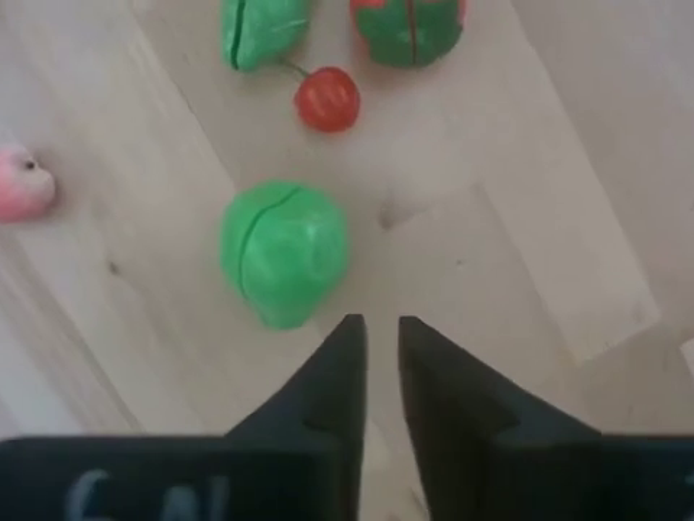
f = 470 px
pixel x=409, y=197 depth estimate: 8.2 in.
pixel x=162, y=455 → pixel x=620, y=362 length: 9.2 in.
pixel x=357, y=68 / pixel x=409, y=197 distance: 2.3 in.
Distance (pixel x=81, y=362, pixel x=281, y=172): 5.0 in.
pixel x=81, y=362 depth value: 8.5 in.
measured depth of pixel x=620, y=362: 8.5 in.
